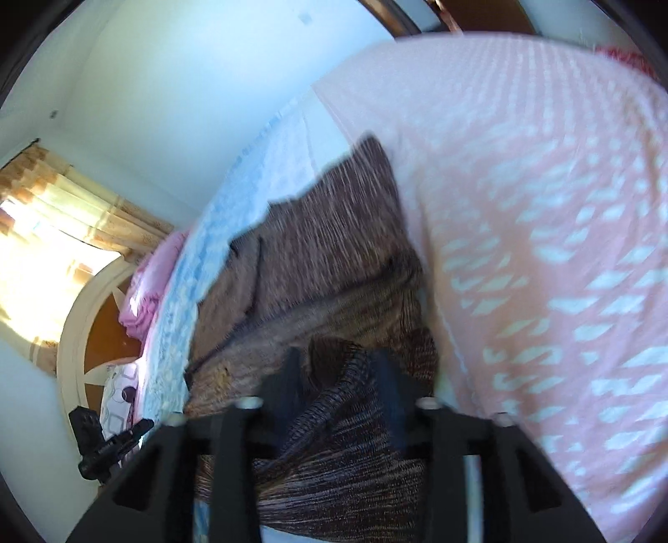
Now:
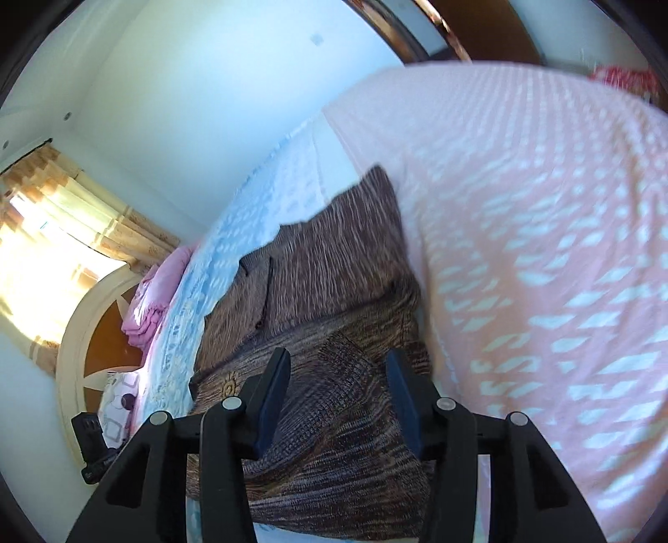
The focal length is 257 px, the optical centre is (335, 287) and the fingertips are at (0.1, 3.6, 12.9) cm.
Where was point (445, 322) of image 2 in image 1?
[452, 304]
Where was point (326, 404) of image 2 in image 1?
[320, 399]
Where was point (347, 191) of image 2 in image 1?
[338, 163]
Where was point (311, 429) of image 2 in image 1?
[305, 426]
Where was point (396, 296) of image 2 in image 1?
[395, 274]
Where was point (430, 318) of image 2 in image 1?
[434, 299]
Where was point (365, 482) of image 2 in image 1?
[365, 485]
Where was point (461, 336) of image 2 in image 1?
[471, 320]
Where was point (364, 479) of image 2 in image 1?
[364, 482]
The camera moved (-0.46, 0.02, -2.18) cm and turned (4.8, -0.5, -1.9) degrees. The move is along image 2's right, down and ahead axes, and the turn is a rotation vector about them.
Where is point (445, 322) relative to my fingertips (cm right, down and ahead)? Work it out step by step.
Same point in image 1: (452, 304)
Lens distortion: small
Without the rotation = (452, 304) rotated by (-4.8, 0.5, 1.9) degrees = (455, 330)
Disparity in x = 455 - 445 = 10 px
Pixels from centre = 455 - 335 = 120 px
Depth = (focal length × move right - pixels from centre × move ahead) / disparity = (257 × (-0.46) - 120 × (-2.18)) / 10 = (-118.22 - (-261.6)) / 10 = 143.38 / 10 = 14.3 cm
Right of the camera ≈ 6.6 cm
Down from the camera ≈ 2.1 cm
Offset = (right, down, depth) - fingertips = (6.6, 2.1, 14.3) - (0.1, 3.6, 12.9) = (6.5, -1.5, 1.4) cm
If I closed now, would that point be between the fingertips? no
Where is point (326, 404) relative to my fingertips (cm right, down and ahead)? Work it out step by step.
Same point in image 1: (320, 399)
Lens distortion: too large to triangulate
Depth ≈ 17.5 cm
Right of the camera ≈ -0.7 cm
Down from the camera ≈ 8.6 cm
Offset = (right, down, depth) - fingertips = (-0.7, 8.6, 17.5) - (0.1, 3.6, 12.9) = (-0.8, 5.0, 4.6) cm
If I closed now, would that point be between the fingertips? no
